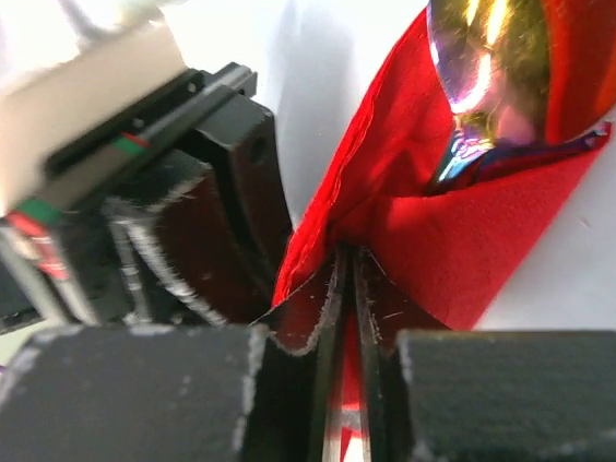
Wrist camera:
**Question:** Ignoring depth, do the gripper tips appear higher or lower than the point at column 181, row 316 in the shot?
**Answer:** higher

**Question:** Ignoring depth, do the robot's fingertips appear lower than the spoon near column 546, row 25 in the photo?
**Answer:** yes

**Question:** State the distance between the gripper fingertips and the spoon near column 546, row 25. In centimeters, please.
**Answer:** 9.3 cm

